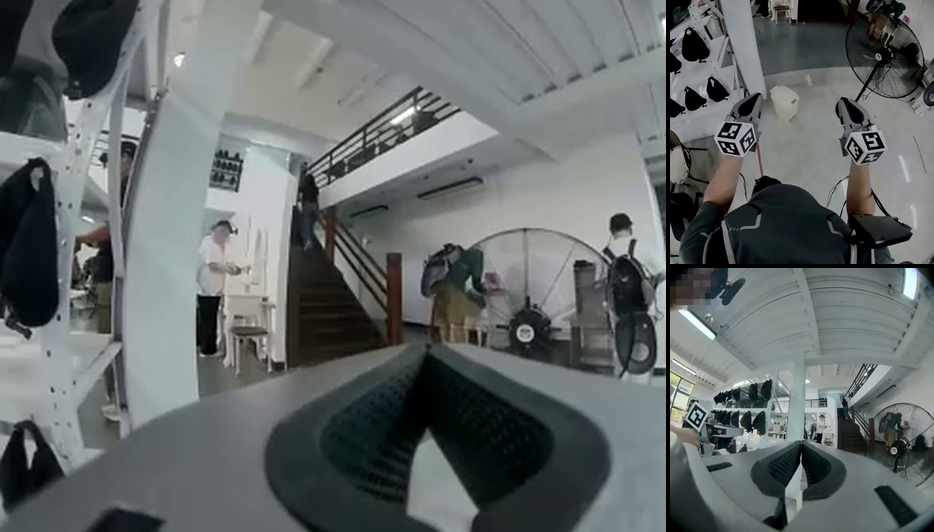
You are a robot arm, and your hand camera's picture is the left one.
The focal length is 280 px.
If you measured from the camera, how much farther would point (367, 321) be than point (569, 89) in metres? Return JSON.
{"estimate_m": 2.84}

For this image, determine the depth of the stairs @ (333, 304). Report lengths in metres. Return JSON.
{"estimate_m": 4.57}

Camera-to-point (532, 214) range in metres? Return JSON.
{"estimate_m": 3.11}

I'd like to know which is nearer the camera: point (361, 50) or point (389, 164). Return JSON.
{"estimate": "point (361, 50)"}

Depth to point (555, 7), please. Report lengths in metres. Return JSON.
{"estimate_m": 0.91}

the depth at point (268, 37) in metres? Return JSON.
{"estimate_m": 5.26}

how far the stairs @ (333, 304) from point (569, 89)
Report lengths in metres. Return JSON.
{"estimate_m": 4.17}

